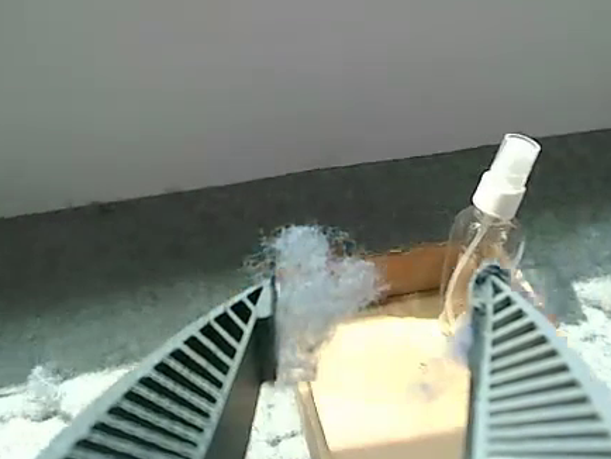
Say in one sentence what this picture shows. Two ribbed gripper fingers reach towards a shallow open box, with a clear spray bottle and a fluffy whitish clump near it.
Say which is nearer to the lens: the plain pale wall at pixel (271, 33) or pixel (304, 280). pixel (304, 280)
is pixel (425, 66) further away than 46 inches from cam no
distance camera pixel (194, 423)
Give it in inches. 3.8 inches
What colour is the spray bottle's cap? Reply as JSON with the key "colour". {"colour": "white"}
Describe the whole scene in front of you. Your two ribbed gripper fingers extend in from the bottom of the view, with a fluffy whitish clump by the left one and a clear spray bottle with a white top behind the right one. Between them is a shallow open box with a brightly lit, pale interior. The surface around it is grey with bright sunlit patches, and a plain grey wall fills the background.
